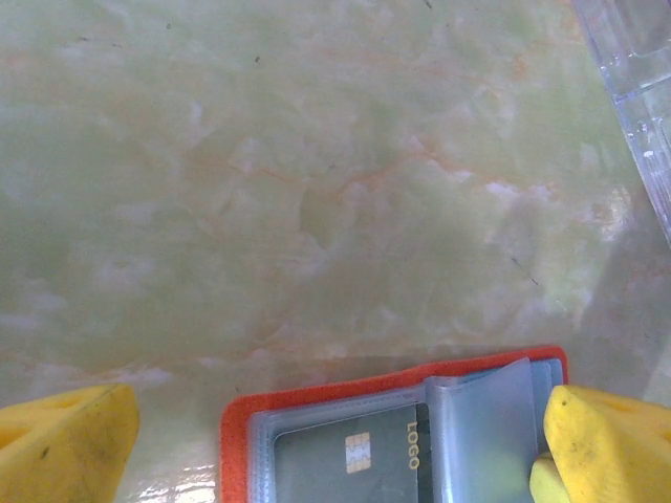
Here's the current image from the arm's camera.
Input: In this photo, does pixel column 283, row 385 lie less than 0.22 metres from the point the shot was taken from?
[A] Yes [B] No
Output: A
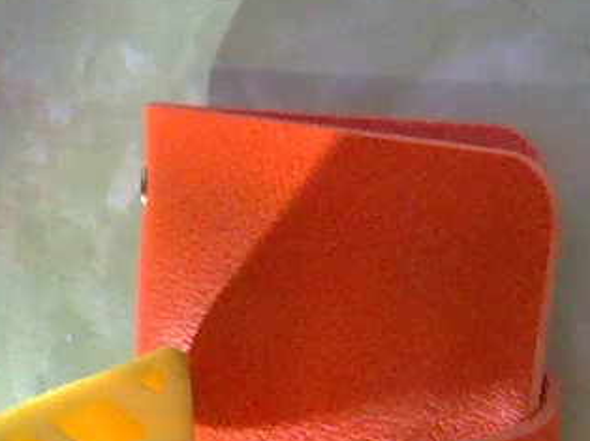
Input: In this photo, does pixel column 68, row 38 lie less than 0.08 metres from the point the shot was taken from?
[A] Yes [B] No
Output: B
